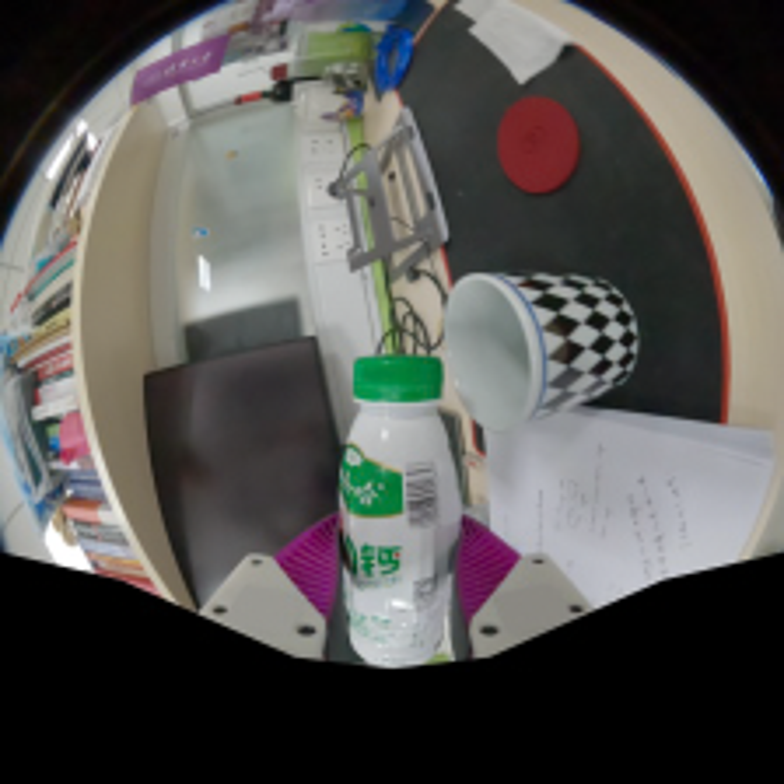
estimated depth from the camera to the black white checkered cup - 11.0 centimetres
